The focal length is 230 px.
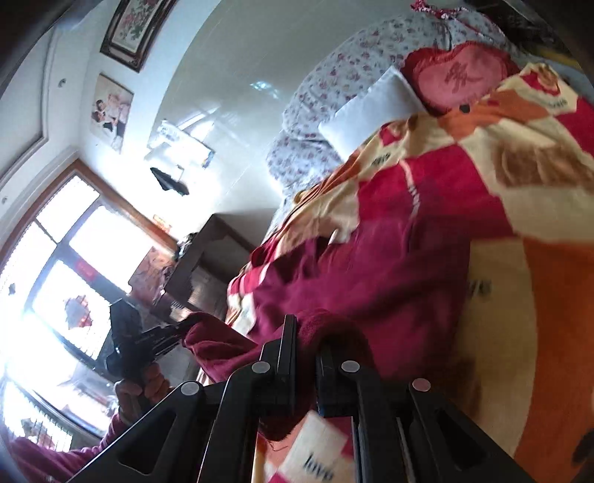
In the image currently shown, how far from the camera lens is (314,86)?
73.4 cm

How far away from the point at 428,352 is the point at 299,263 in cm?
29.6

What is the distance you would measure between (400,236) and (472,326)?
0.135 m

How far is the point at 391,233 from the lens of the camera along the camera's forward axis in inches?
10.65

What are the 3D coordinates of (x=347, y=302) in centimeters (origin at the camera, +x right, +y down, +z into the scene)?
(6.1, 4.8, 27.5)

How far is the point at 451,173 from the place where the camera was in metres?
0.295

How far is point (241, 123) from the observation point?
3.986 ft

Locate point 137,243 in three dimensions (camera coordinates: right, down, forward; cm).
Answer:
(-180.6, -23.0, 212.6)

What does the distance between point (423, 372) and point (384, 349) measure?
48mm

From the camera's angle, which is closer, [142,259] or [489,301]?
[489,301]

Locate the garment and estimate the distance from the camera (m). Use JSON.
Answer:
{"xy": [356, 282], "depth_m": 0.290}

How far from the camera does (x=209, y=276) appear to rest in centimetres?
257.1

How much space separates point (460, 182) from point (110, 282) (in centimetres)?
271.8

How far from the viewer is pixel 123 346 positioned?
0.251 m

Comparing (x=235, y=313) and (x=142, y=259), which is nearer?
(x=235, y=313)

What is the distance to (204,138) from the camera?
52.89 inches

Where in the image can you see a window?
[48,282]

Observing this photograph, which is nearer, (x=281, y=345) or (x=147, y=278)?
(x=281, y=345)

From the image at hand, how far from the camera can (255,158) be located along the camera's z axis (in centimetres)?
139.7
